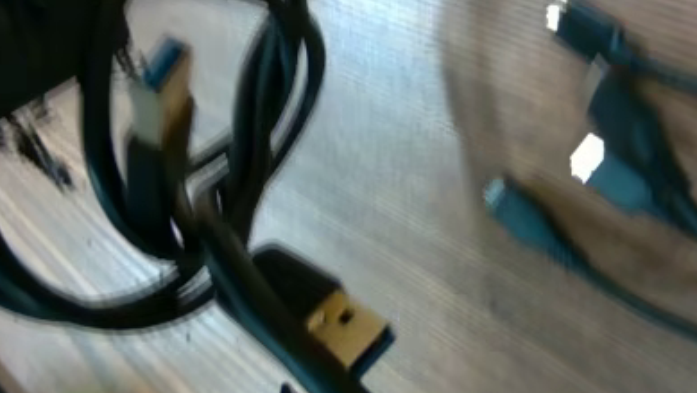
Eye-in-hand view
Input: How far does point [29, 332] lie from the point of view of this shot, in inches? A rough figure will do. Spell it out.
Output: sixteen inches
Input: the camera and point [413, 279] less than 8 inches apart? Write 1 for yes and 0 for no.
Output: 0
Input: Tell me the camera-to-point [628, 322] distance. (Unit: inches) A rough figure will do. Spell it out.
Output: eight inches
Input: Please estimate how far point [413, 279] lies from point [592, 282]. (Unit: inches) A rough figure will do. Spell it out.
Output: three inches
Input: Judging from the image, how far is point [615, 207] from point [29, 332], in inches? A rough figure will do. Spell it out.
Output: sixteen inches
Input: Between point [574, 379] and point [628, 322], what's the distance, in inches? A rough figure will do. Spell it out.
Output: one inch
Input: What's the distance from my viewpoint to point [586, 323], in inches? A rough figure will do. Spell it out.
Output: nine inches
